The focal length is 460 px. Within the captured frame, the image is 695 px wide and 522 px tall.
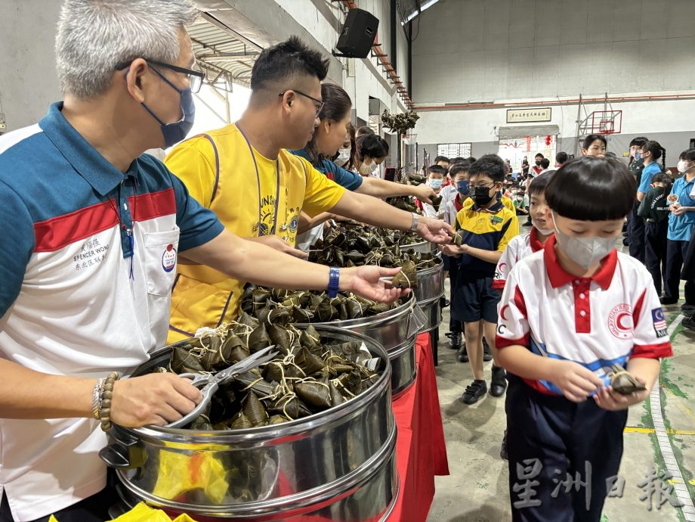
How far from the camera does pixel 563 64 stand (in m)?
17.0

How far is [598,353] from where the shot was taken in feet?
4.26

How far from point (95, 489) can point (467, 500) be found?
201 cm

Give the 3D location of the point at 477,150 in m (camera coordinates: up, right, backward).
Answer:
(4.30, 5.10, -18.06)

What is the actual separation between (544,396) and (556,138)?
18.3 metres

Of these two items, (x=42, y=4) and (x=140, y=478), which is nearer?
(x=140, y=478)

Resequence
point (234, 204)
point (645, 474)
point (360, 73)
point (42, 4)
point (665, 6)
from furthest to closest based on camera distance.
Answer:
point (665, 6), point (360, 73), point (645, 474), point (42, 4), point (234, 204)

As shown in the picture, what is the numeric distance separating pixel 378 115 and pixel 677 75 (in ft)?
41.7

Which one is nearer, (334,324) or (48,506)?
(48,506)

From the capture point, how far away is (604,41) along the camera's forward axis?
1648cm

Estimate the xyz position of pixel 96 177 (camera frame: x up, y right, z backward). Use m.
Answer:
(0.16, -0.47, -0.86)

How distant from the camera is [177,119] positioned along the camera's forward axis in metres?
0.94

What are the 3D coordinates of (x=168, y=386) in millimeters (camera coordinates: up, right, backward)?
(-206, -296, -761)

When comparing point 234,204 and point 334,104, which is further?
point 334,104

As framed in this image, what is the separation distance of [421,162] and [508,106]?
12.5ft

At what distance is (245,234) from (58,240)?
804 mm

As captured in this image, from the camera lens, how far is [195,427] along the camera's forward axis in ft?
2.62

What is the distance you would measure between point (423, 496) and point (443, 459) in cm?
58

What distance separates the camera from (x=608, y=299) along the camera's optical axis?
1.29 metres

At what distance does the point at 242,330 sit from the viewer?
1142 millimetres

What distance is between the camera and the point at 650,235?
5.82 metres

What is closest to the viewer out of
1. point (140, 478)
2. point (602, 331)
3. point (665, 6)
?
point (140, 478)

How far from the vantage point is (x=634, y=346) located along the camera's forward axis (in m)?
1.31
